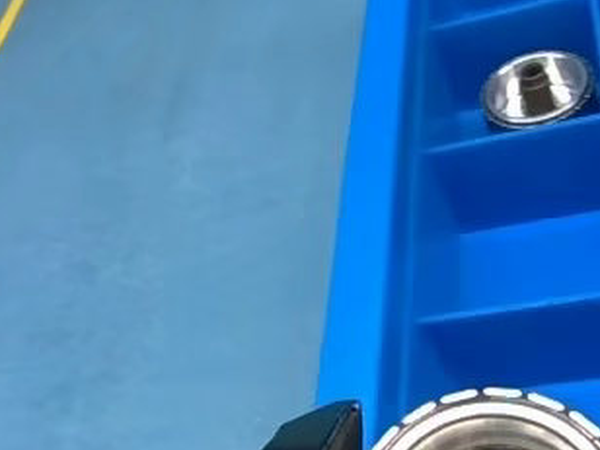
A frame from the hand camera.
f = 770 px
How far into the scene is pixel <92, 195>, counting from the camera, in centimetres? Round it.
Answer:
About 31cm
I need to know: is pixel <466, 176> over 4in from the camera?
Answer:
Yes
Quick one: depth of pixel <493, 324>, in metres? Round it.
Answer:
About 0.16m
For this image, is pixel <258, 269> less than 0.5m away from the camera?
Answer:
Yes
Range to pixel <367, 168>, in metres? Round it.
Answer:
About 0.18m
